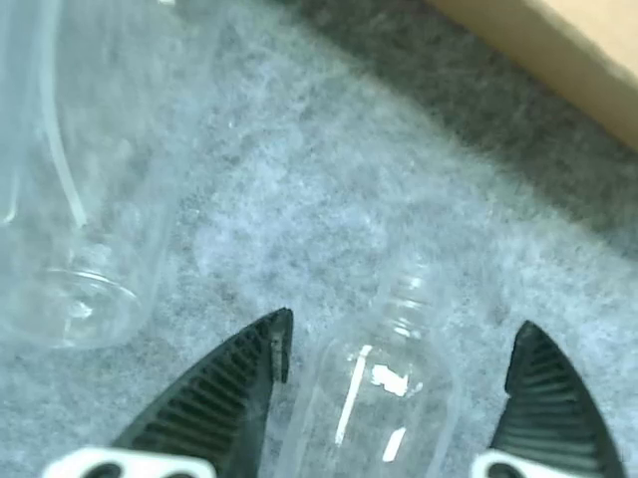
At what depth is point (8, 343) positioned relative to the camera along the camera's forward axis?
0.462ft

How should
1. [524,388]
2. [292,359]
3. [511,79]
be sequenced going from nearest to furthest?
[524,388] → [511,79] → [292,359]

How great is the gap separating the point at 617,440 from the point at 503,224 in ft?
0.270

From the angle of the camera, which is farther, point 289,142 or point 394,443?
point 394,443

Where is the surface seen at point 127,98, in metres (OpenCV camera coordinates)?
(-0.055, -0.038, 0.122)

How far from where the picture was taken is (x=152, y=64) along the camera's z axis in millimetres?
120

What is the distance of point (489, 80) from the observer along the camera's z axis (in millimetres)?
119

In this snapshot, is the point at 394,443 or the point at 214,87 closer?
the point at 214,87

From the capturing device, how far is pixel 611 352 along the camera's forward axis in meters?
0.136

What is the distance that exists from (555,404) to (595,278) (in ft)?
0.197

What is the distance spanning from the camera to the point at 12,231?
0.433ft

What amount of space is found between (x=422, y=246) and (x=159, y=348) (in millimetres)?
86

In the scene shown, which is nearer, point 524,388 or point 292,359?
point 524,388

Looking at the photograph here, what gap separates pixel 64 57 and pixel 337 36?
0.073 metres

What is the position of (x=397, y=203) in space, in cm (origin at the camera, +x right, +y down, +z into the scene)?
(1.9, -1.0, 12.7)

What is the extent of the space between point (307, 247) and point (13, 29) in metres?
0.098

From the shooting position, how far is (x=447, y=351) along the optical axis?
13.7 centimetres

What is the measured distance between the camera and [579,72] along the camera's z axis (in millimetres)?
93

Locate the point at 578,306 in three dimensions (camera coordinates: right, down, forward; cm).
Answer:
(7.3, 2.0, 13.3)

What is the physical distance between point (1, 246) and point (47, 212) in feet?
0.062

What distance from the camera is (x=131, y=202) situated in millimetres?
129

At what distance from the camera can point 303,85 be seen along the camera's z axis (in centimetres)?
12.0

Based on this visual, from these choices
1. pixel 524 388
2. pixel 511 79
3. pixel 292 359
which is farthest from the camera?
pixel 292 359
